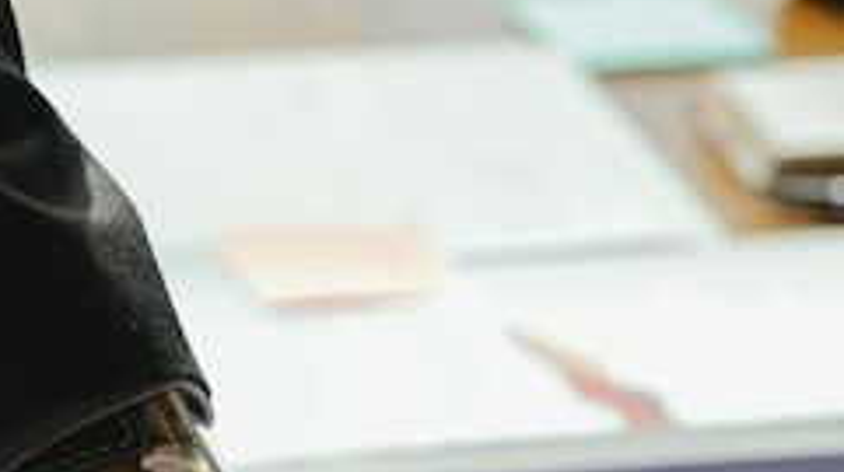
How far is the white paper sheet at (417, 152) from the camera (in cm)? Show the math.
Endpoints: (43, 72), (711, 232)
Physical size ≈ 25.2 cm
Size in the image = √((711 - 43)² + (232 - 72)²) = 687 px
Focal length ≈ 5430 px
Depth = focal length × physical size / size in the image = 5430 × 25.2 / 687 = 199.2 cm
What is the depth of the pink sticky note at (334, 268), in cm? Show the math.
Endpoints: (234, 273), (442, 263)
Physical size ≈ 7.2 cm
Size in the image = √((442 - 234)² + (273 - 263)²) = 208 px
Depth = focal length × physical size / size in the image = 5430 × 7.2 / 208 = 188.0 cm
